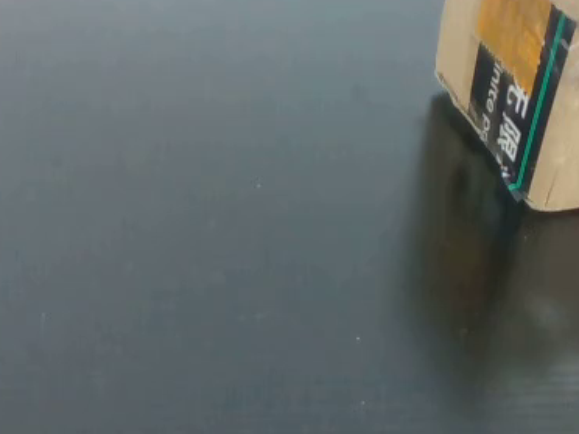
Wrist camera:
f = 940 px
Could you estimate how far pixel 514,358 is from the camera (m)? Tell me briefly.
From the viewpoint of this photo, pixel 514,358 is 0.316 meters away.
How far is pixel 123,249 from where the picture was taken (m)? Tell me briefly.
The depth of pixel 123,249 is 0.361 meters.
depth of pixel 279,235
In m, please. Tell me briefly.
Relative to the camera, pixel 279,235 sits at a depth of 0.369 meters.
